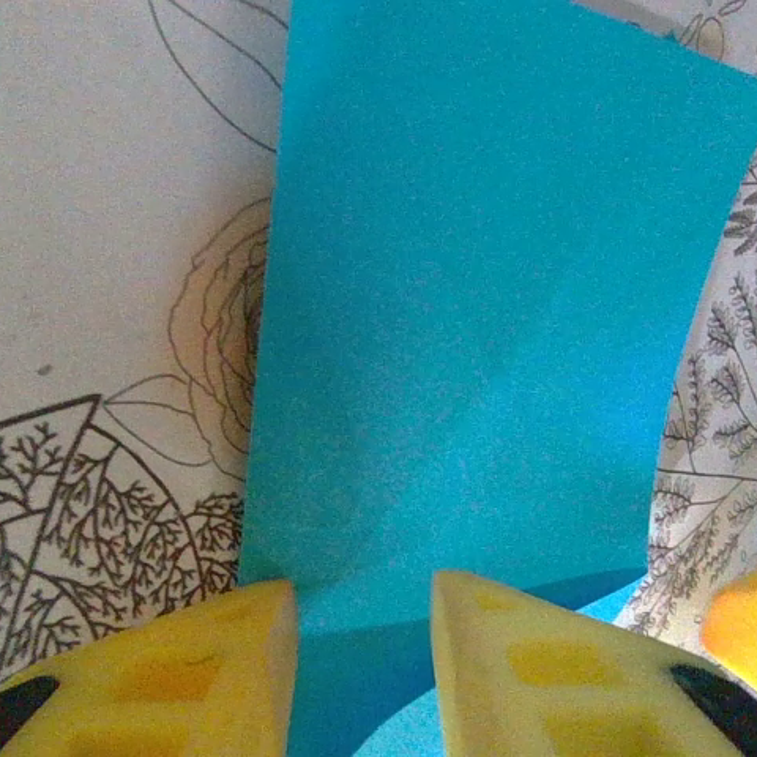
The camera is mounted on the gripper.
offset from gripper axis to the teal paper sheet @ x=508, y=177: right: 2 cm, then up: 6 cm
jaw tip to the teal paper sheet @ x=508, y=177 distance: 7 cm
